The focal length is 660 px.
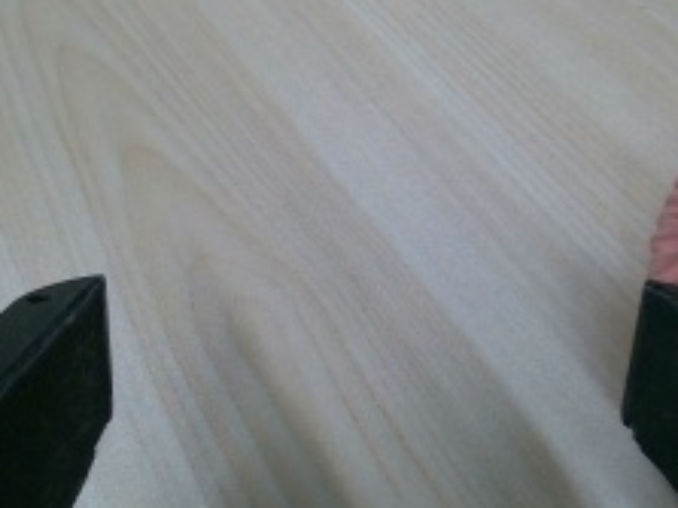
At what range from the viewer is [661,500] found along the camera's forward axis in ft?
0.389

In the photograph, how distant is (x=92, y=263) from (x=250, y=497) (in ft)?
0.210

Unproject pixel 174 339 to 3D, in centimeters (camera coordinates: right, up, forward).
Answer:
(-3.5, -1.8, 13.8)

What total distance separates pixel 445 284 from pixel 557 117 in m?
0.052

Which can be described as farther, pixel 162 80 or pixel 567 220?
pixel 162 80

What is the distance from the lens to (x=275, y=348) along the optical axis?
136 millimetres

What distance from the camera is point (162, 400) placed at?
0.132 metres

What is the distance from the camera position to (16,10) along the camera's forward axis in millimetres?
188

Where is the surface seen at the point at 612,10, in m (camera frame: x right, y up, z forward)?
(0.070, 0.062, 0.173)

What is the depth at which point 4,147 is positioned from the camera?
16.5cm

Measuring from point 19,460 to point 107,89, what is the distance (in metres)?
0.125

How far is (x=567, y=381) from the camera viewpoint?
129 mm

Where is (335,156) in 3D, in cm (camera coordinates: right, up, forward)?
(-0.1, 2.3, 15.7)

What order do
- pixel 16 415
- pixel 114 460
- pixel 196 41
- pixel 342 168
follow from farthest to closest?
pixel 196 41 > pixel 342 168 > pixel 114 460 > pixel 16 415

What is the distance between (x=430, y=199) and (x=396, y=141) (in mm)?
18

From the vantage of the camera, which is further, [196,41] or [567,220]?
[196,41]

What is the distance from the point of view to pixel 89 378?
0.288 ft

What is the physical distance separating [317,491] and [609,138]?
0.102 meters

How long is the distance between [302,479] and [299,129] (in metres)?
0.082

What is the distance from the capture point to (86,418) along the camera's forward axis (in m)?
0.087

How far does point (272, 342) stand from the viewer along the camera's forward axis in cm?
13.7

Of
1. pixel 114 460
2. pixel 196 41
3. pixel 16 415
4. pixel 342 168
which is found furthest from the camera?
pixel 196 41

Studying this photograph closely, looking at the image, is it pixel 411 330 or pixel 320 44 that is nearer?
pixel 411 330
